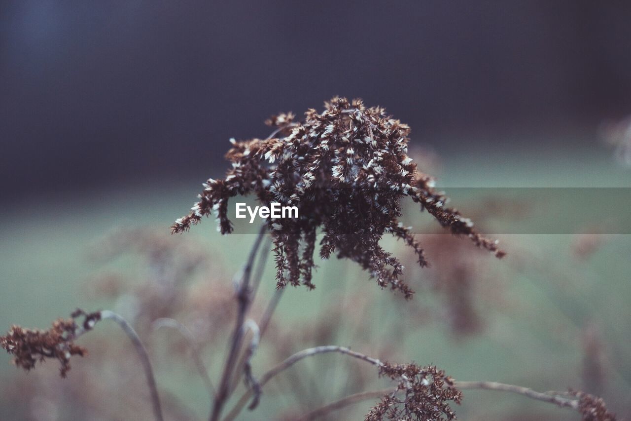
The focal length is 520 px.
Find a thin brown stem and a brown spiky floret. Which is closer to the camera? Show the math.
Thin brown stem: at (523, 393), depth ≈ 17.5 cm
Brown spiky floret: at (333, 191), depth ≈ 15.3 cm
Comparison: 15.3 < 17.5
Closer to the camera: brown spiky floret
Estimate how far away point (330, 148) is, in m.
0.152
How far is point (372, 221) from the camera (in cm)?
15.6
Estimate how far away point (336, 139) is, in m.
0.152
